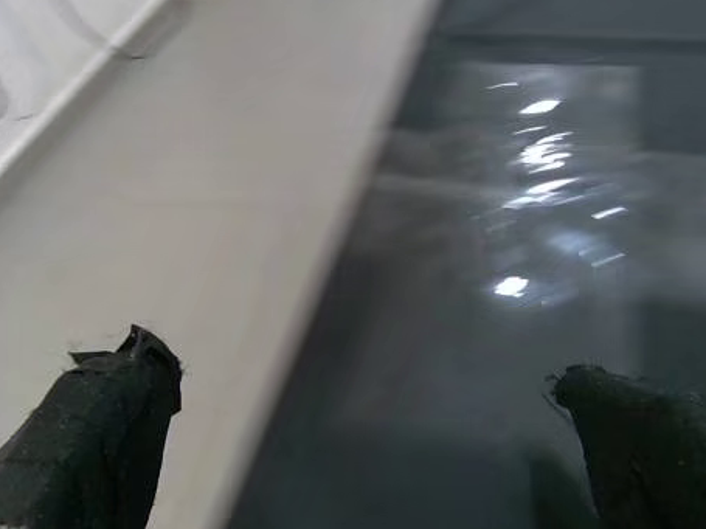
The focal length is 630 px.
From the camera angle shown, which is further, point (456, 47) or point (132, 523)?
point (456, 47)

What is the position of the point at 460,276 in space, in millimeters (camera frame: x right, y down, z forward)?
(31, 4, 182)

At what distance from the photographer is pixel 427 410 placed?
0.148 m

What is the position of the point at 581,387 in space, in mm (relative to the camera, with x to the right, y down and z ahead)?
(36, 19, 100)

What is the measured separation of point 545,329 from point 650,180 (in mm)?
77

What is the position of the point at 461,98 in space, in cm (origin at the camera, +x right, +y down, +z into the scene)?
(4.3, -6.6, 25.6)

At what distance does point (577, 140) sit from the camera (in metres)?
0.229

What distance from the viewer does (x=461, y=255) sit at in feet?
0.620

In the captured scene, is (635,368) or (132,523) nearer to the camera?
(132,523)

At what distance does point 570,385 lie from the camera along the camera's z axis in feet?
0.337

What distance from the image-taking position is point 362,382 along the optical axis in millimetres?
156

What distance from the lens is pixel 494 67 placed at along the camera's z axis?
0.895 feet

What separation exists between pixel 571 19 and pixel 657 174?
0.122 meters

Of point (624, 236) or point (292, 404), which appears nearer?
point (292, 404)

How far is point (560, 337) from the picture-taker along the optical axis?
0.163 metres

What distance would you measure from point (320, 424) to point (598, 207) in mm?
115

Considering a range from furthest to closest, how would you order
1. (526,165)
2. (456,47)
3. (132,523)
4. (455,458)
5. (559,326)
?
1. (456,47)
2. (526,165)
3. (559,326)
4. (455,458)
5. (132,523)

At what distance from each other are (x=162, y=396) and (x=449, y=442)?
0.232ft

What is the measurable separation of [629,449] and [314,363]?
0.297 ft

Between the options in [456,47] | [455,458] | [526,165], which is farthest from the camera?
[456,47]

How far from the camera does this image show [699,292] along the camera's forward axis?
17.1 cm

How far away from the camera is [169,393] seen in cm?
9.8
